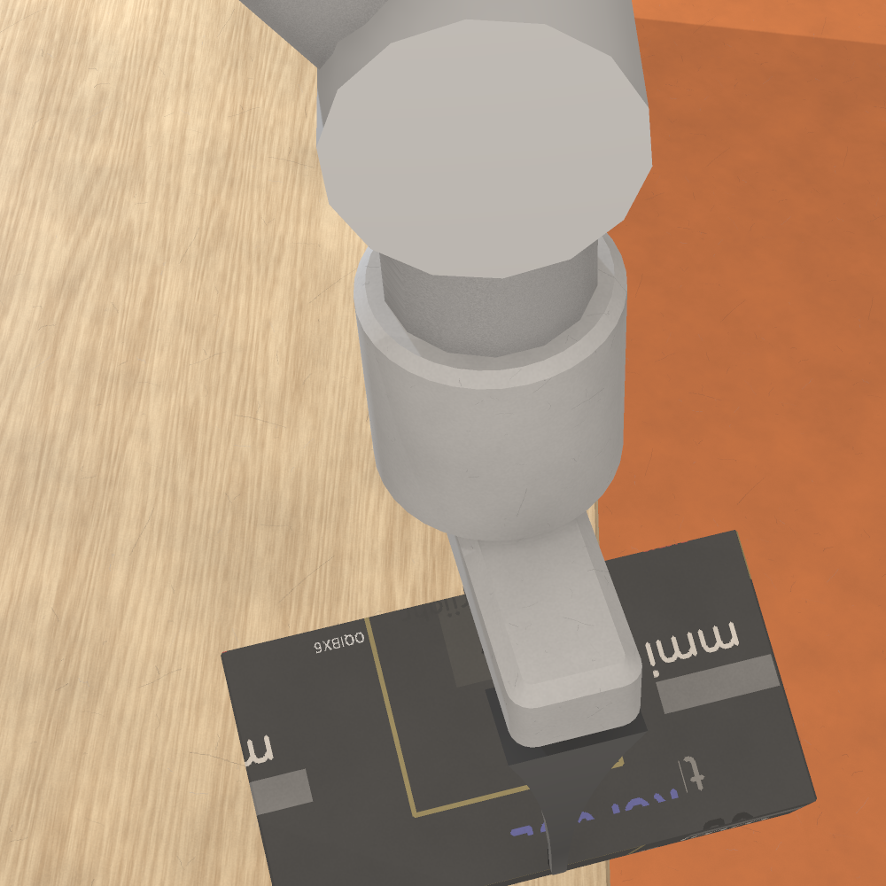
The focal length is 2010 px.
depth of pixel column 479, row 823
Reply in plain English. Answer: Depth: 61.2 centimeters.
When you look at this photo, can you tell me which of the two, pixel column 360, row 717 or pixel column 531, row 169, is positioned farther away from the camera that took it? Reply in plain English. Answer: The farther one is pixel column 360, row 717.
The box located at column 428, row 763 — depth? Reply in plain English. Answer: The camera is 61.6 centimeters from the box located at column 428, row 763.
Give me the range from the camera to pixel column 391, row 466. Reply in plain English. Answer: 49.9 centimeters from the camera.
